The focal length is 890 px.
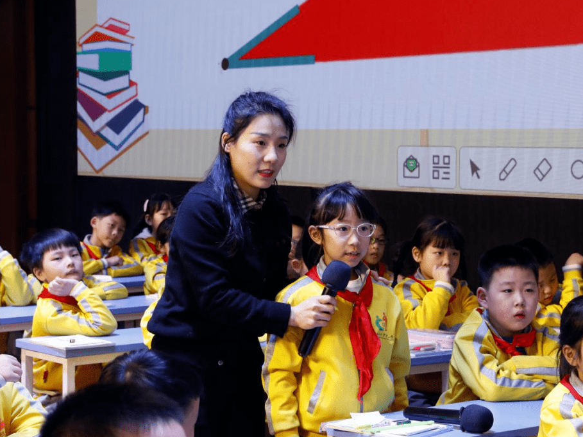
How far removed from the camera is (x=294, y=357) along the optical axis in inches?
93.0

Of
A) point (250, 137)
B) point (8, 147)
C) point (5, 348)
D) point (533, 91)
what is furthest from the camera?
point (8, 147)

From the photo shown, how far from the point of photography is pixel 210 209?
2.06 meters

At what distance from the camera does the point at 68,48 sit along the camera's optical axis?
658 cm

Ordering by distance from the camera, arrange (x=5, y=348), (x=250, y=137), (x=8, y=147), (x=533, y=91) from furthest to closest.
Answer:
(x=8, y=147) > (x=5, y=348) > (x=533, y=91) > (x=250, y=137)

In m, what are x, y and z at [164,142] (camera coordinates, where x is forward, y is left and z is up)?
(5.27, 0.74, 0.45)

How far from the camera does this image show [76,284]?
389 cm

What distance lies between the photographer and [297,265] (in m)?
4.02

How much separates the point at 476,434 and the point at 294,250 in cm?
218

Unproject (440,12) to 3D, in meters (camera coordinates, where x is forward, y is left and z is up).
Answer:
(3.90, -0.65, 0.90)

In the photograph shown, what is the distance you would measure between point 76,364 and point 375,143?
1.70 meters

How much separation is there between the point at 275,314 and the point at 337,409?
0.46 m

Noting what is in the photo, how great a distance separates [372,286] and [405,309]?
4.41ft

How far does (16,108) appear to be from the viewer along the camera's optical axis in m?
7.08

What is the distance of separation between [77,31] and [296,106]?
79.2 inches

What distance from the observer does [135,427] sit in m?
0.86

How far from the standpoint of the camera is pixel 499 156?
3.73 metres

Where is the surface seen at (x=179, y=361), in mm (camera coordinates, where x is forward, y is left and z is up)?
(1786, 223, -284)

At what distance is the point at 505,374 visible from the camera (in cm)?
264

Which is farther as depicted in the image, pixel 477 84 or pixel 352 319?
pixel 477 84

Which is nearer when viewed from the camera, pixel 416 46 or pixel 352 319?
pixel 352 319

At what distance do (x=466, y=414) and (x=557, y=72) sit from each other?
5.81ft
